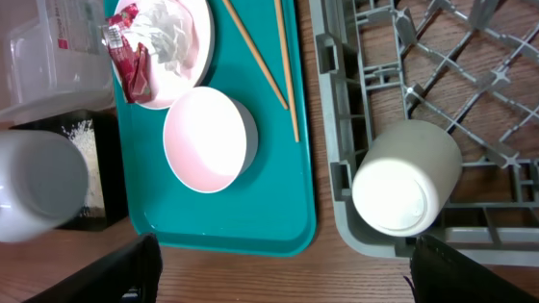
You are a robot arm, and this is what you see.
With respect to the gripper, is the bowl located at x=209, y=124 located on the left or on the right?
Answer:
left
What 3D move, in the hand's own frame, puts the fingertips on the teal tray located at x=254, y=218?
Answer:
left by 1.5 inches; down by 7.1 inches; forward by 9.3 inches
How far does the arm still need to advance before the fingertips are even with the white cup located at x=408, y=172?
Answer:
3.8 inches
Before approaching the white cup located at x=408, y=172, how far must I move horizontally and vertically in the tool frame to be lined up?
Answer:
right by 3.0 inches; down by 1.2 inches
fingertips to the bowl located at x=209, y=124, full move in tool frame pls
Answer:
left by 3.8 inches; down by 3.0 inches; forward by 11.4 inches
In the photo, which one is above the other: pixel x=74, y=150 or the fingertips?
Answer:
pixel x=74, y=150
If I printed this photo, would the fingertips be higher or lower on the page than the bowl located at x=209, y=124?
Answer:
lower
